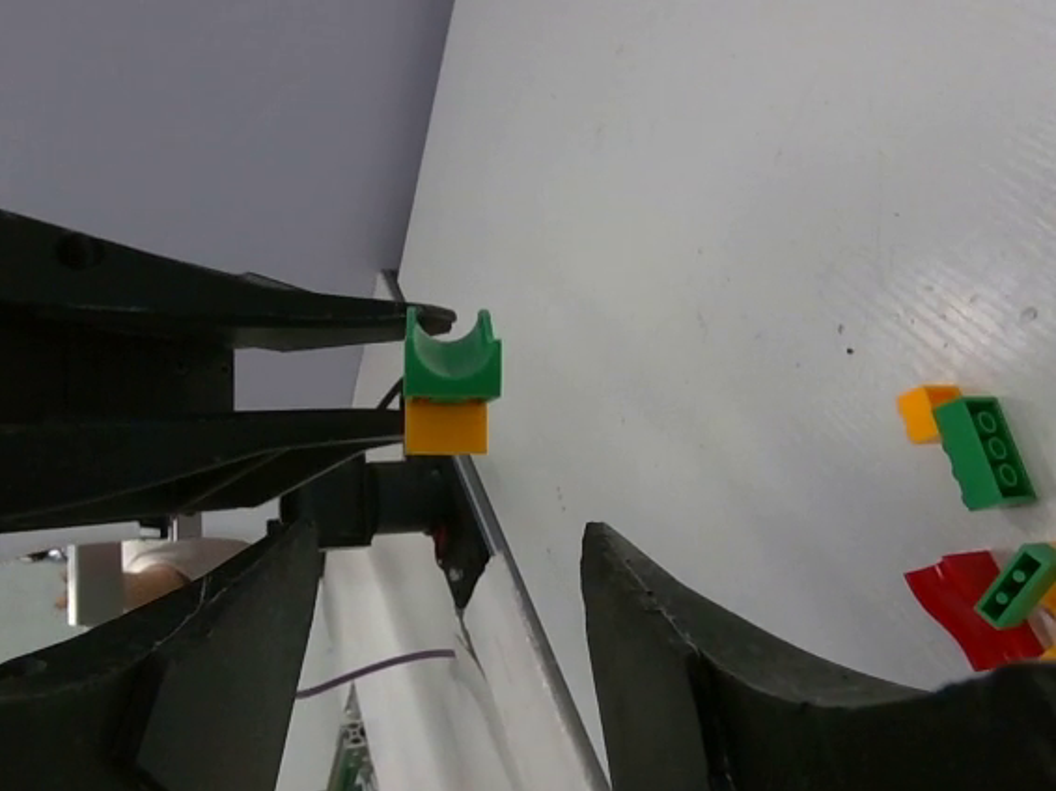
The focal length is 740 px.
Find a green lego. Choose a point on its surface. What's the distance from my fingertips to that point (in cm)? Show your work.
Where the fingertips would meet: pixel (447, 535), depth ~ 14.9 cm
Green lego: pixel (974, 433), depth ~ 20.5 cm
Forward = object depth - fingertip depth = 20.5 - 14.9 = 5.6 cm
Right of the fingertips ~ 14.7 cm
Down from the fingertips ~ -2.1 cm
Straight-line distance = sqrt(forward**2 + right**2 + down**2) = sqrt(5.6**2 + 14.7**2 + (-2.1)**2) = 15.9 cm
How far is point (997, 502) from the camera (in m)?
0.199
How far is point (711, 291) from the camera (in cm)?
32.5
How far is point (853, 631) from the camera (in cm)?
25.9
